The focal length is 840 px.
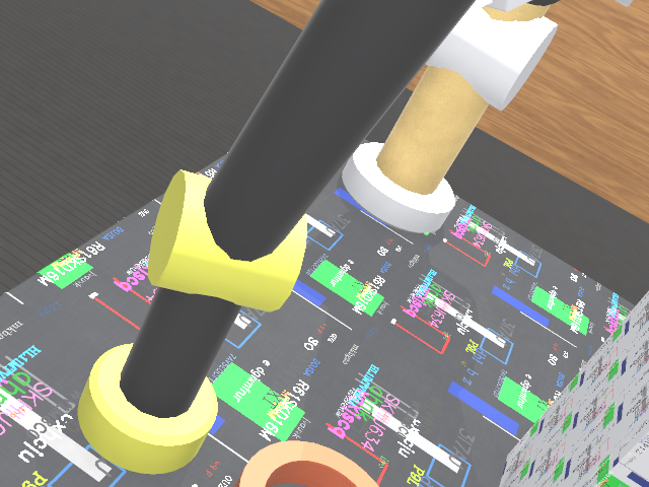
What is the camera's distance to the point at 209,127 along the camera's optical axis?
2.816 metres

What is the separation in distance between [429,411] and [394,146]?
0.313 metres

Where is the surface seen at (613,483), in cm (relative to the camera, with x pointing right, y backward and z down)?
(15.1, -44.5, 12.6)

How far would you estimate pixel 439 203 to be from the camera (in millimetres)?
890

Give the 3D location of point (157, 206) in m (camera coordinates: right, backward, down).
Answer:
(-0.145, -0.723, -0.032)

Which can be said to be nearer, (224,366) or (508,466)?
(224,366)

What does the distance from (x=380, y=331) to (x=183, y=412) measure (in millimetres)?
260

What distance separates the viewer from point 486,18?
78.4 centimetres

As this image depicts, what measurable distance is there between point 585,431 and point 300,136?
0.288 meters

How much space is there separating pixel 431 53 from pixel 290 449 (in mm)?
301

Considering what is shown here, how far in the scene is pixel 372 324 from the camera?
726mm

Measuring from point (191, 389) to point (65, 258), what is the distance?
0.191 m

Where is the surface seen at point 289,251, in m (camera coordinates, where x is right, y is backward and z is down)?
(-0.018, -0.431, 0.004)

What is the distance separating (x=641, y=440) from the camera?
429 millimetres

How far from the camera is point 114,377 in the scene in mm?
500

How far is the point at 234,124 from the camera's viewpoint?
9.561 ft

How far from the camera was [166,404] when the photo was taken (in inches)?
19.10

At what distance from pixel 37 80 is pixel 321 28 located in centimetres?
245.6

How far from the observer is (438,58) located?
0.814 meters
